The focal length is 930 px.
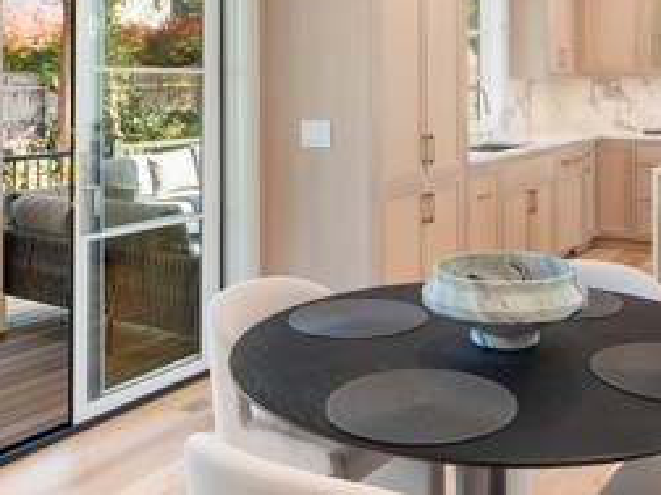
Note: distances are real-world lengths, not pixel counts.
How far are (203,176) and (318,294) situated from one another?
1736 mm

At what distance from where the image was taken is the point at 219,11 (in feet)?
14.3

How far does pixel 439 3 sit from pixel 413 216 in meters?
1.10

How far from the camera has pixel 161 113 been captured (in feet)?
13.5

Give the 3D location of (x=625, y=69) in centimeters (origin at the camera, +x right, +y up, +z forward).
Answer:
(241, 145, 739)

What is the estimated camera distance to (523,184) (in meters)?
6.10

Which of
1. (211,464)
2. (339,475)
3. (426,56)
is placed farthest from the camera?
(426,56)

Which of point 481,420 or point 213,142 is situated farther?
point 213,142

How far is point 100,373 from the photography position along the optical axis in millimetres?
3964

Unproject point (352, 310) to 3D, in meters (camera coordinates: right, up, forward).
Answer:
(0.06, -0.16, 2.42)

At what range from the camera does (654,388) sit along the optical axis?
1763mm

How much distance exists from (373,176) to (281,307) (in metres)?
1.67

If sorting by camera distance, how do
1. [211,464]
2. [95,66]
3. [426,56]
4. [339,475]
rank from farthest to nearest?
[426,56] → [95,66] → [339,475] → [211,464]

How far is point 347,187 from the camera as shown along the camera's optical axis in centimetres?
431

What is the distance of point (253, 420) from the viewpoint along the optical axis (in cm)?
237

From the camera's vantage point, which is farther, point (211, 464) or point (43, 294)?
point (43, 294)

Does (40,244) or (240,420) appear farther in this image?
(40,244)

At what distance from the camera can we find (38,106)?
8.26m

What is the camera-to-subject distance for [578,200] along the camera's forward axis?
7.11 metres

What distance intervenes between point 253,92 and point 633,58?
4100 millimetres

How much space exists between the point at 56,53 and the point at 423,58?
177 inches

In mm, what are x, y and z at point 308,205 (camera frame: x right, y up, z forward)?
(-97, 201, 4451)

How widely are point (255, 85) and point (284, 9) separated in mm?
382
